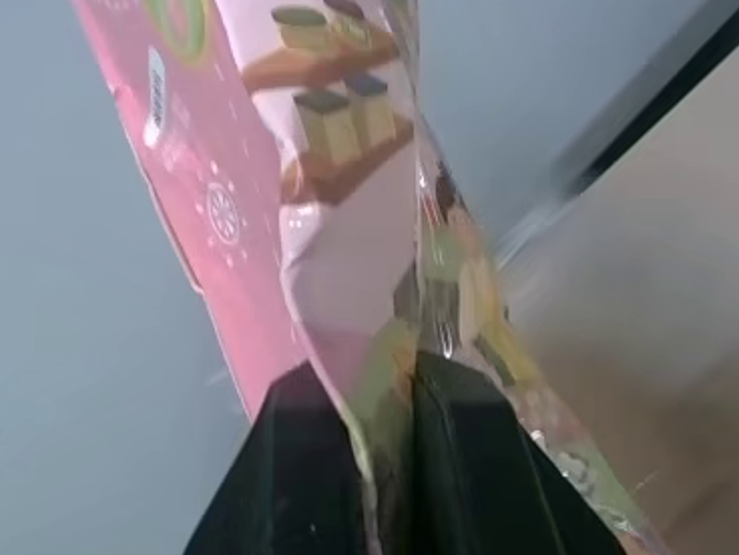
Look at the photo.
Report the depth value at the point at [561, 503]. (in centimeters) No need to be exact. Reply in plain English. The depth is 7cm.
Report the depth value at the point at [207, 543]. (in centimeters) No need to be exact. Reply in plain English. The depth is 6cm.
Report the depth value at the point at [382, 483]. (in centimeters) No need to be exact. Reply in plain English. The depth is 7cm.
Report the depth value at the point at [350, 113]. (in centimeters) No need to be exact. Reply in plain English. The depth is 8cm.
